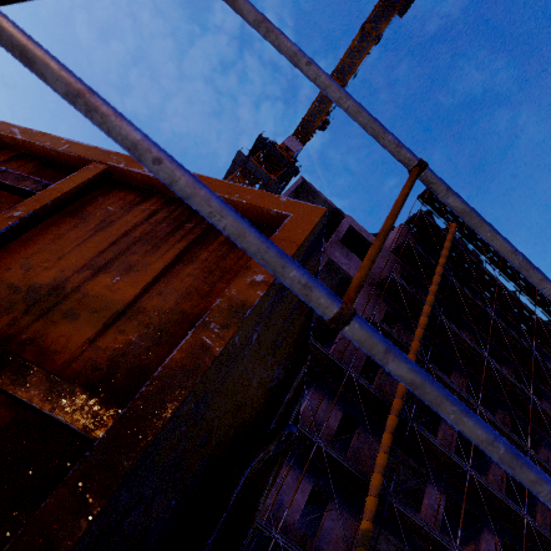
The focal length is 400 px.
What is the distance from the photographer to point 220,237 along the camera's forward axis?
151cm

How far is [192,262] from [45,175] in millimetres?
962

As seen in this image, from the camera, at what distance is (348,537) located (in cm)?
1614

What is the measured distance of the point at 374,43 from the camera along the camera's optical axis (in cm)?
4210

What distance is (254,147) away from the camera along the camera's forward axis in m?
46.0

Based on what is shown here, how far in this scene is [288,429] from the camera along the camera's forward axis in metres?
1.75

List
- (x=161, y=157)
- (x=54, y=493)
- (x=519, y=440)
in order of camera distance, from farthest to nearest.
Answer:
1. (x=519, y=440)
2. (x=54, y=493)
3. (x=161, y=157)

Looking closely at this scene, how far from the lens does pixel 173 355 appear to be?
1.00 m

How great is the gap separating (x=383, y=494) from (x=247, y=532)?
17.1m

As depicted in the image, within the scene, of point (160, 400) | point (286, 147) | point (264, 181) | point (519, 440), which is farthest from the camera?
point (286, 147)

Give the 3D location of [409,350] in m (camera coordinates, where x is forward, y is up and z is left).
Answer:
(21.85, -4.26, -7.42)

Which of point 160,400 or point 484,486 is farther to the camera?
point 484,486

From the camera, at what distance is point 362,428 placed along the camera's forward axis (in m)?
19.5

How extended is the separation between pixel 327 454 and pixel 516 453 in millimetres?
17661

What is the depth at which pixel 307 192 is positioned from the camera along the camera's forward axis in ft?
93.2

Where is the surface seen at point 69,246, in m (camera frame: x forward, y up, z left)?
(1.45, 0.10, 0.75)

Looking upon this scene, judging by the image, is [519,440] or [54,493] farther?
[519,440]

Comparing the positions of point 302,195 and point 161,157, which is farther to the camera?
point 302,195

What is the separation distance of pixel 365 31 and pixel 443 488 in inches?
1642

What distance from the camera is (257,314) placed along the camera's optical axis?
118cm

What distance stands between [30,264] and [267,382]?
940mm

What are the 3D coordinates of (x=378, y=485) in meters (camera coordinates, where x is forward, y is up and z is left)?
(15.08, -8.35, -4.08)

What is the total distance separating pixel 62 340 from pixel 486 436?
1.07 meters
